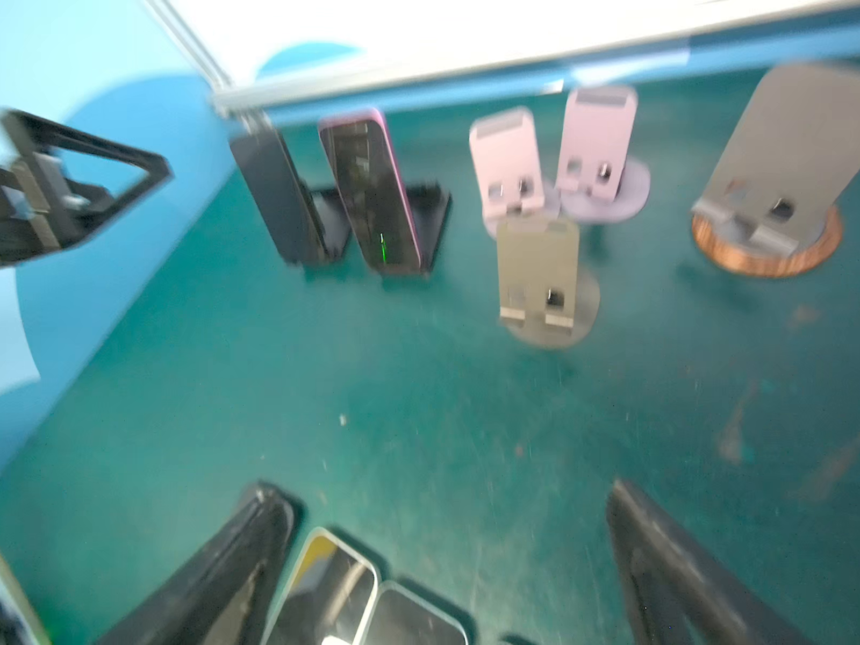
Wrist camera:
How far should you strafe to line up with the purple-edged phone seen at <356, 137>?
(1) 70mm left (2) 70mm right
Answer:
1
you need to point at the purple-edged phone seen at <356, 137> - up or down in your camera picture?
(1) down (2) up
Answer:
2
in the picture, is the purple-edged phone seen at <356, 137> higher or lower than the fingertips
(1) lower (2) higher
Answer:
2
